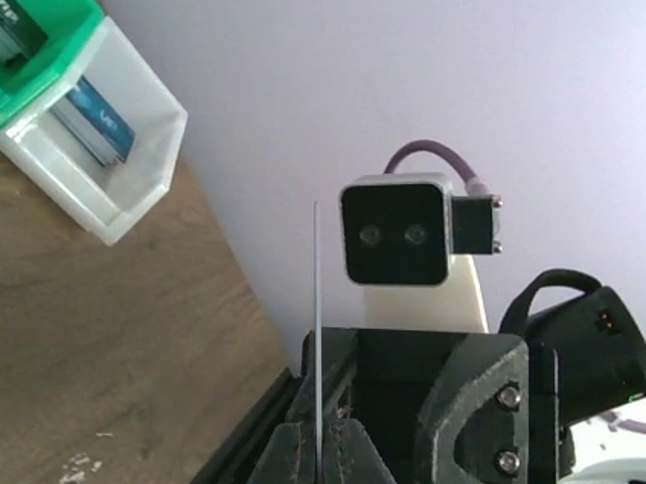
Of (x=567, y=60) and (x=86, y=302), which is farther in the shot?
(x=567, y=60)

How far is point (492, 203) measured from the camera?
22.9 centimetres

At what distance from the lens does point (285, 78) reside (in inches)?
29.85

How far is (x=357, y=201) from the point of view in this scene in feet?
0.78

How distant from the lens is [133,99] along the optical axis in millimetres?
588

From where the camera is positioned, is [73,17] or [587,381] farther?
[73,17]

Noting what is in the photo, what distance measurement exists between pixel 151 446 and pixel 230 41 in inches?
20.43

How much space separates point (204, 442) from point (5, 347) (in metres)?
0.20

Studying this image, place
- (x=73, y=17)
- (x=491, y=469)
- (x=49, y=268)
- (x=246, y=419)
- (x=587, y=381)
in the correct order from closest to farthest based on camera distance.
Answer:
(x=491, y=469)
(x=587, y=381)
(x=49, y=268)
(x=73, y=17)
(x=246, y=419)

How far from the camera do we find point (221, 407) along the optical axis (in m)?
0.57

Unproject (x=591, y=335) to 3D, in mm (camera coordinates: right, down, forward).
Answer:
(125, 43, 278)

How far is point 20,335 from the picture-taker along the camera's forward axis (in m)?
0.39

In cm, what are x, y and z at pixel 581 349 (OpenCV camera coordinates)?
(12.0, 5.0, 27.7)

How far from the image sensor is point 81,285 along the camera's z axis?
47.0 cm

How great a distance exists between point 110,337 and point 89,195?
113 millimetres

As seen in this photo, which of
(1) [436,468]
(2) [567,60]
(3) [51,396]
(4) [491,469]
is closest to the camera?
(1) [436,468]

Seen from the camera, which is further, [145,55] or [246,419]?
[145,55]

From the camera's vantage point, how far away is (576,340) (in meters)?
0.28

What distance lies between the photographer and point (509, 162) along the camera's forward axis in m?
0.71

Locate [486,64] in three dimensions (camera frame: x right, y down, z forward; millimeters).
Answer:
(193, -209, 703)

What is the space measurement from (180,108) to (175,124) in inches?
1.00

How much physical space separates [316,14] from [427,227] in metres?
0.58

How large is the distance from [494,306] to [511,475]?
1.870 feet
